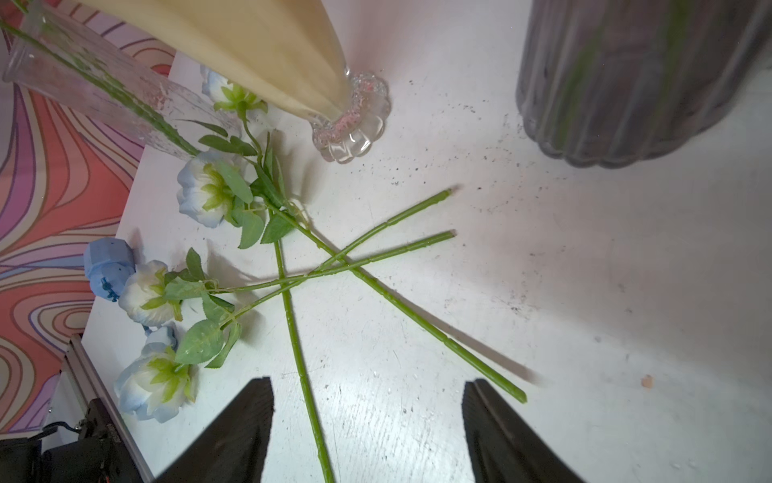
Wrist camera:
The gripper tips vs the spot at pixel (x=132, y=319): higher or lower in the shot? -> The gripper tips are lower in the shot.
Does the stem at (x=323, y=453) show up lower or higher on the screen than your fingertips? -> In the photo, the stem at (x=323, y=453) appears lower than the fingertips.
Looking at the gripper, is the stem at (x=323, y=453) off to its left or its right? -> Left, I think.
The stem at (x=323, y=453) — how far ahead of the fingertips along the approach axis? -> Looks like 7.0 cm.
